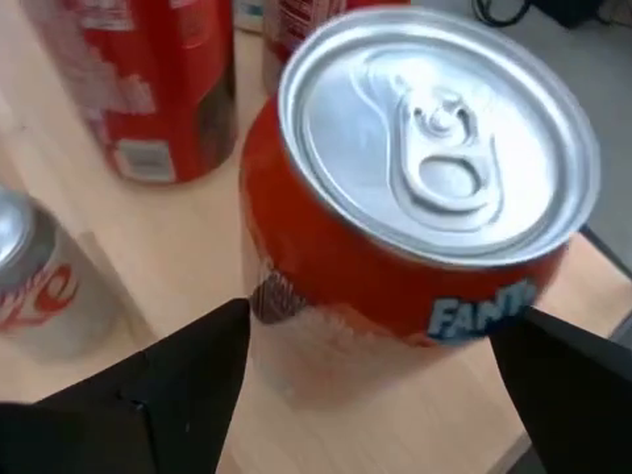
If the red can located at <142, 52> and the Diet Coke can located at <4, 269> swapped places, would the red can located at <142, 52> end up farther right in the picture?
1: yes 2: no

2

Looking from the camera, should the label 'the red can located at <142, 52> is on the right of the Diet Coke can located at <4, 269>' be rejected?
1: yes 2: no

2

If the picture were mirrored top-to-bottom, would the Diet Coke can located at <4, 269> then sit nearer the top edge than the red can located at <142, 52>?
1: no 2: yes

2

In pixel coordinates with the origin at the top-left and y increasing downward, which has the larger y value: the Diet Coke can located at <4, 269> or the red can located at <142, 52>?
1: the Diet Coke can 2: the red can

1

